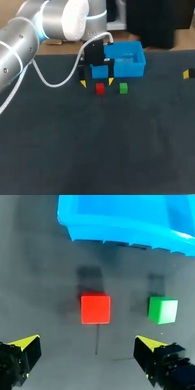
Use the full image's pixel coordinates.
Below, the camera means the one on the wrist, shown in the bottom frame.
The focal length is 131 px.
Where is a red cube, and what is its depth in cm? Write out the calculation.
Position in the image: (95, 309)
Opposite edges: (81, 308), (109, 308)
Apparent size = 109 − 81 = 28 px
Physical size ≈ 2.9 cm
Depth = focal length × physical size ÷ apparent size = 131 × 2.9 ÷ 28 = 13.6 cm
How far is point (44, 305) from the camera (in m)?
0.157
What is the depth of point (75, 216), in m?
0.080
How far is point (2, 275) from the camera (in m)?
0.150
